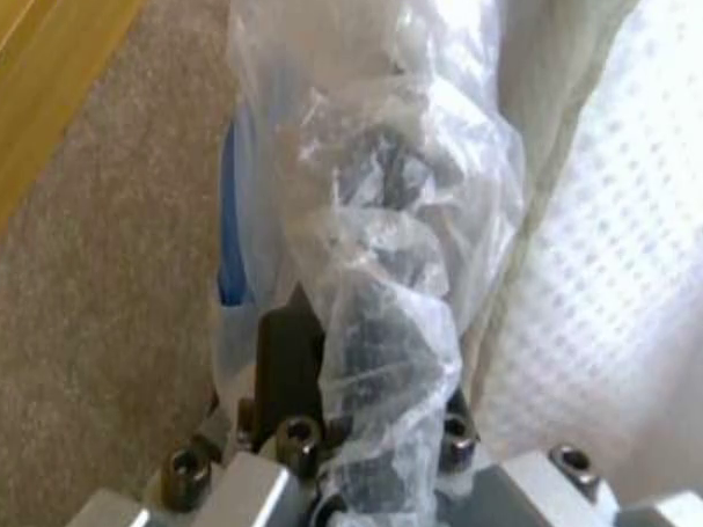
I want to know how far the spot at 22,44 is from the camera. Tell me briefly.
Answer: 30.5 cm or so.
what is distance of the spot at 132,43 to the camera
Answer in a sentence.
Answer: It's about 40.3 cm away.
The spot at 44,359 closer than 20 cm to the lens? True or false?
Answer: False.
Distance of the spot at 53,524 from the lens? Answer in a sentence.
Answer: The camera is 31.6 cm from the spot at 53,524.
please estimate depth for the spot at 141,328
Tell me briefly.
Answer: 35.6 cm, roughly.
